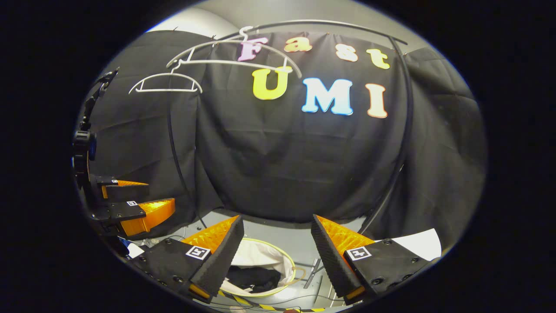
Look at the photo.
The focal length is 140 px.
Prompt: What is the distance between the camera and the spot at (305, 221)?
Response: About 114.1 cm.

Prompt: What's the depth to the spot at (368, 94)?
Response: Approximately 73.0 cm.

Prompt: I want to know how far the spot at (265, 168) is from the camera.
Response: About 103.4 cm.

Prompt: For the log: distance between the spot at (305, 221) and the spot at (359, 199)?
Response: Best guess: 52.5 cm.

